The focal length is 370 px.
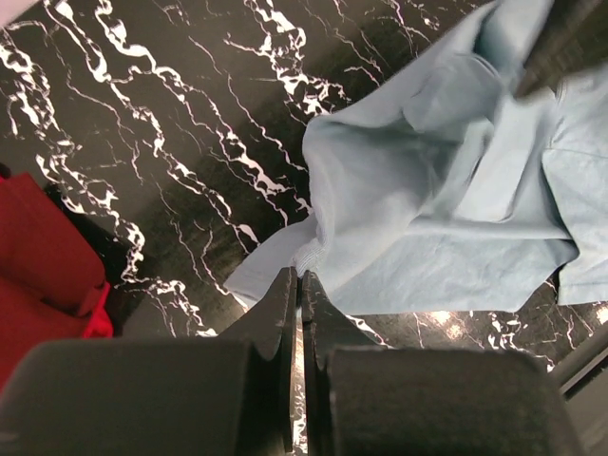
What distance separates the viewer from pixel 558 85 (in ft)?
0.705

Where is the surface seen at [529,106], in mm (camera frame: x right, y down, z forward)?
(249, -138, 407)

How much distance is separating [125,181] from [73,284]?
12.4 cm

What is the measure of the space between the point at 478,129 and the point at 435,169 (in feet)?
0.191

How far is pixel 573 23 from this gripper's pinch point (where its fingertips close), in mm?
192

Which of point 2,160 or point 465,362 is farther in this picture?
point 2,160

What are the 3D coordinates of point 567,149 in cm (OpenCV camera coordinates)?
(31.0, -9.7, 43.4)

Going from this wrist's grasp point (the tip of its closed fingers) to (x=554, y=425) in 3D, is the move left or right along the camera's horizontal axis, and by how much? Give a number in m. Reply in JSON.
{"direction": "right", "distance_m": 0.022}

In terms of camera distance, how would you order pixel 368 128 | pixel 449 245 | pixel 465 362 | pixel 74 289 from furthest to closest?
pixel 449 245 → pixel 368 128 → pixel 74 289 → pixel 465 362

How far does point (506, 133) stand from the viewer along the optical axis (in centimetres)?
40.0

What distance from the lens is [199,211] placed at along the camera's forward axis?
1.368 ft

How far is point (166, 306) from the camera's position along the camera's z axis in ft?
1.371

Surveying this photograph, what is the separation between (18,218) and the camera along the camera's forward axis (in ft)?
1.206

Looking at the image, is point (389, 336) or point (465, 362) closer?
point (465, 362)

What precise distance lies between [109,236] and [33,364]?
16.75 inches

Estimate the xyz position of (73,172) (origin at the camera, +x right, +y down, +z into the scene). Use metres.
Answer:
(-0.257, -0.066, 0.407)

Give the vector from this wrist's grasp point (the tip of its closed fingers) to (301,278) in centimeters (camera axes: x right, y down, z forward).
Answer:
(0.1, -0.2, -1.6)

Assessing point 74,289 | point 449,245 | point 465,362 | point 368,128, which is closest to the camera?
point 465,362

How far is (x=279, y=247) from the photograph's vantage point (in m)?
0.376

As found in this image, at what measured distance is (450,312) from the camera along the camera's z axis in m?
0.437

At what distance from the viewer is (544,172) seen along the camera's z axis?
43.0cm

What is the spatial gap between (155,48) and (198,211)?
0.187m

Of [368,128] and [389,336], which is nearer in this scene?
[368,128]

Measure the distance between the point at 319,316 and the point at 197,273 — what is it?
0.349 metres

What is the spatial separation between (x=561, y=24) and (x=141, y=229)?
0.403 meters

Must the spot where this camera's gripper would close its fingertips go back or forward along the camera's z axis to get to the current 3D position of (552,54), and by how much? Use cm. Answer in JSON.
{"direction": "forward", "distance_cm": 5.3}

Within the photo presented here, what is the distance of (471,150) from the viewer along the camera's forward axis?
39.5 centimetres
